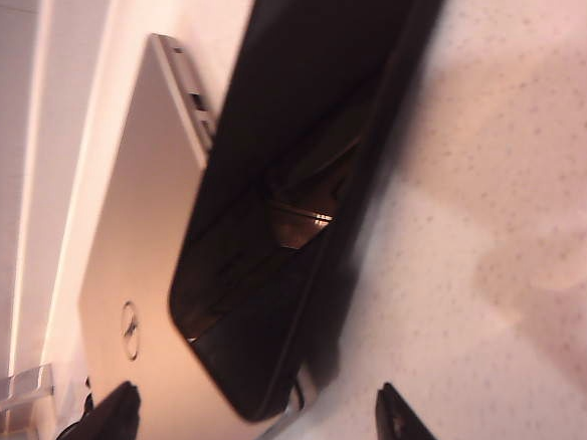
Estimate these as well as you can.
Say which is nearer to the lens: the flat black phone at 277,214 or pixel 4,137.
flat black phone at 277,214
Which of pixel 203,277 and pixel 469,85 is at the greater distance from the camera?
pixel 203,277
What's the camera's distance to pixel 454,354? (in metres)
0.120
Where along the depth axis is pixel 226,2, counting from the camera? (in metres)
0.230
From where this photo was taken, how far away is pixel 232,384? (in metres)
0.172
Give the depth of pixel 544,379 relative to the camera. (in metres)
0.099
